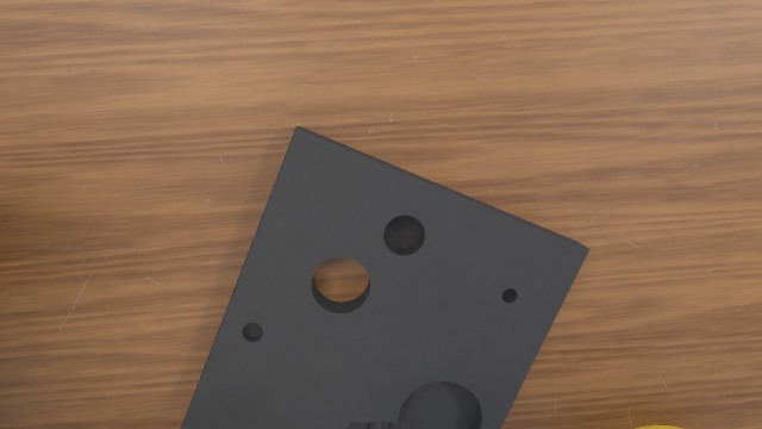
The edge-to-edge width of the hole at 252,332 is 7 mm.
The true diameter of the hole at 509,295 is 5 mm.
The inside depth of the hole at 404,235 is 9 mm.
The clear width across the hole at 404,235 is 13 mm.
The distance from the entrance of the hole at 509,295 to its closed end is 5 mm.
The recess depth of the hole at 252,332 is 4 mm.
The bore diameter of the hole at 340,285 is 19 mm.
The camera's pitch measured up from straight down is 11°.
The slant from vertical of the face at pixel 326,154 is 90°.
